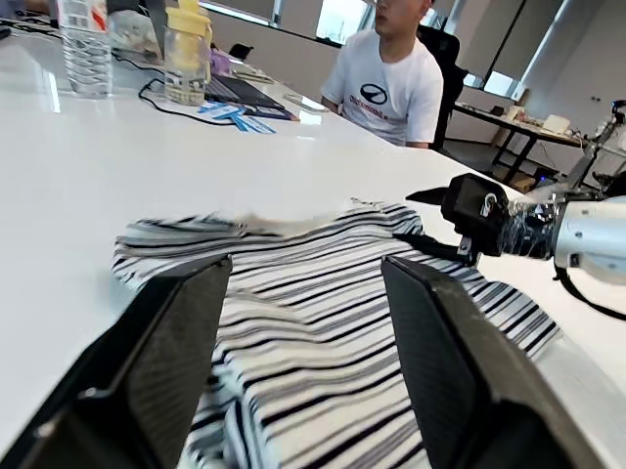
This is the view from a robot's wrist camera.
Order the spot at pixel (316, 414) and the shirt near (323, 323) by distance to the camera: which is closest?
The spot at pixel (316, 414).
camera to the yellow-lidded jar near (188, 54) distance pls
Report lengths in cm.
About 56.7 centimeters.
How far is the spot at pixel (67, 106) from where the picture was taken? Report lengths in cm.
About 44.9 centimeters.
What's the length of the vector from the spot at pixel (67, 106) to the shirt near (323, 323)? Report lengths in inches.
About 20.7 inches.
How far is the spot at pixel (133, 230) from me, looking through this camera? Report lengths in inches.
About 9.1 inches.
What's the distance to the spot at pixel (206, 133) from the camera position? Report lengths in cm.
About 50.4 centimeters.
